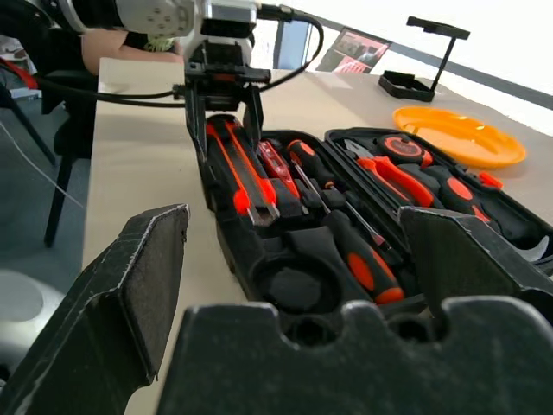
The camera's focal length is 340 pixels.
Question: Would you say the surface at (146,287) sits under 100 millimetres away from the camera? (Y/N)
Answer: Y

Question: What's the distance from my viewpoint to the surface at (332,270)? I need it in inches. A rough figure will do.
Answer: 9

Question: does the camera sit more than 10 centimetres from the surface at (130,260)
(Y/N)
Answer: N

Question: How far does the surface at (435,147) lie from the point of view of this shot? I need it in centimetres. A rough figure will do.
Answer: 43

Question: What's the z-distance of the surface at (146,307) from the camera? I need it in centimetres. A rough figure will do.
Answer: 7

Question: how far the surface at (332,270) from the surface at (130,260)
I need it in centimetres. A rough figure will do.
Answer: 19

